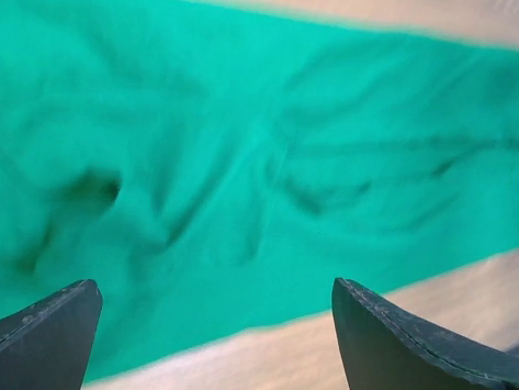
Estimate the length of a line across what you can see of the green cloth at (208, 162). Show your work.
Actual size ≈ 23.0 cm
Opposite edges: (208, 3), (208, 341)
Size in pixels = 341 - 3 = 338 px
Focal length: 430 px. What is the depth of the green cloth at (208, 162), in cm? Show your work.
Distance from the camera = focal length * actual size / size in pixels = 430 * 23.0 / 338 = 29.3 cm
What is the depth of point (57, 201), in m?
0.24
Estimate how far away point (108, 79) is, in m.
0.26
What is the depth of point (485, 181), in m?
0.47
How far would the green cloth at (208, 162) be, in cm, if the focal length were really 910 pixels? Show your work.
Distance from the camera = focal length * actual size / size in pixels = 910 * 23.0 / 338 = 61.9 cm
